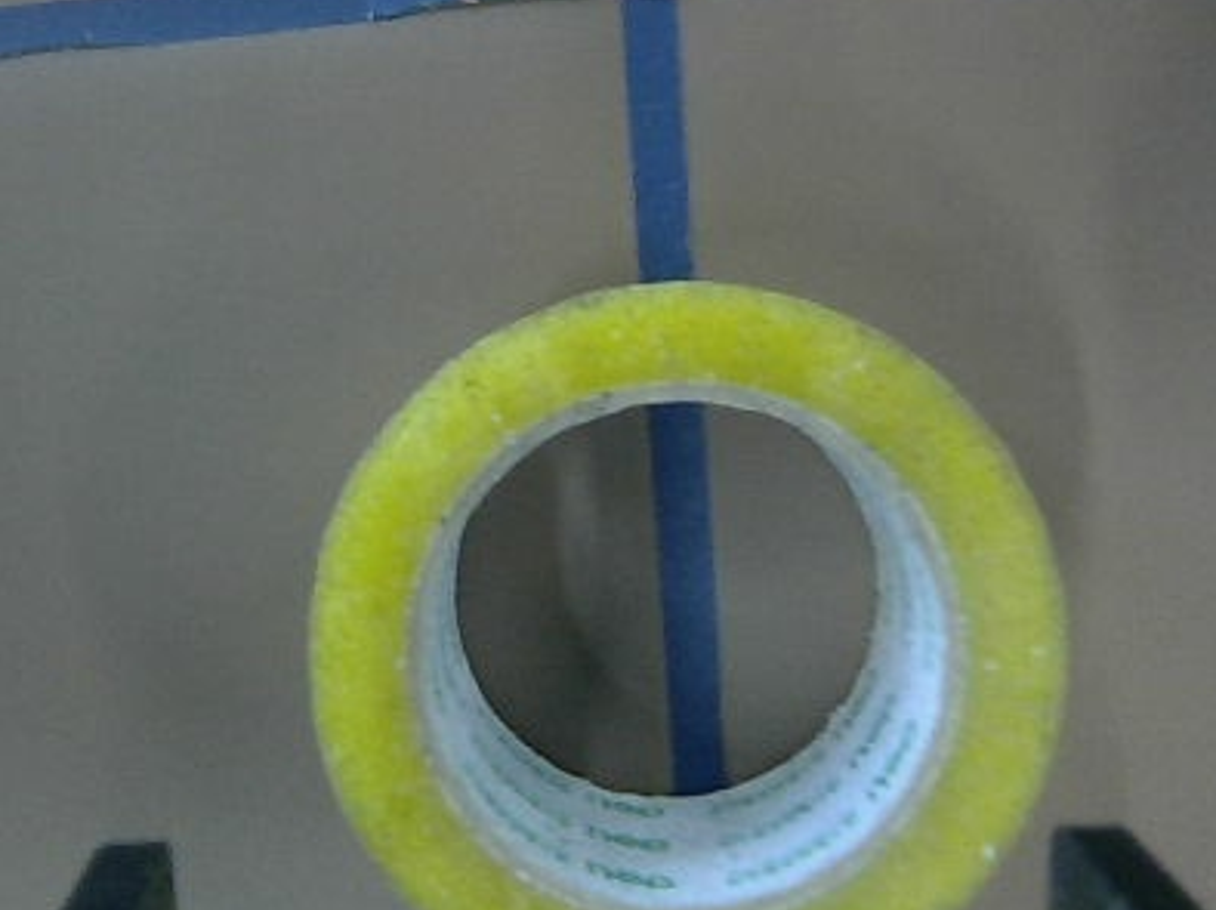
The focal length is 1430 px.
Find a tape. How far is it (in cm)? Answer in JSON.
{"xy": [748, 902], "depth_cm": 21.7}
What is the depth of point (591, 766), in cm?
26.3
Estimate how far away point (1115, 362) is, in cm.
25.2
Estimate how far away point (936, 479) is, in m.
0.208
